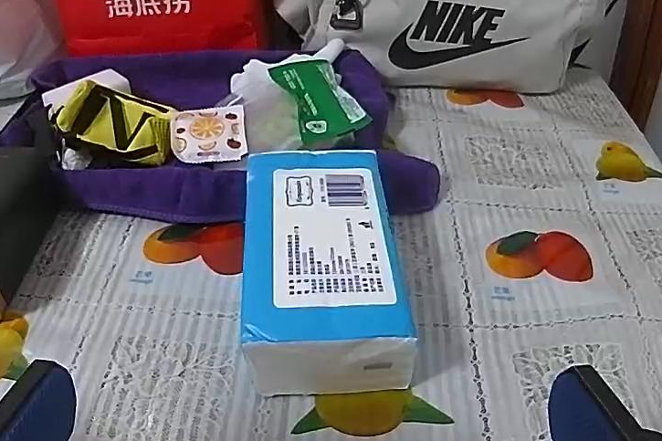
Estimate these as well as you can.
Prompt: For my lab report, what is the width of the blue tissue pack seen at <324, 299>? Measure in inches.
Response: Just about 3.4 inches.

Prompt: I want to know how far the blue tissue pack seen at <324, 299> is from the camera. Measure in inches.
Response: Around 11.4 inches.

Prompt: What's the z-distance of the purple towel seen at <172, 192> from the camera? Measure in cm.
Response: About 40.5 centimetres from the camera.

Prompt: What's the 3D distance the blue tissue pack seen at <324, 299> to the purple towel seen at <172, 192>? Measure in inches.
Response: I'd say 6.7 inches.

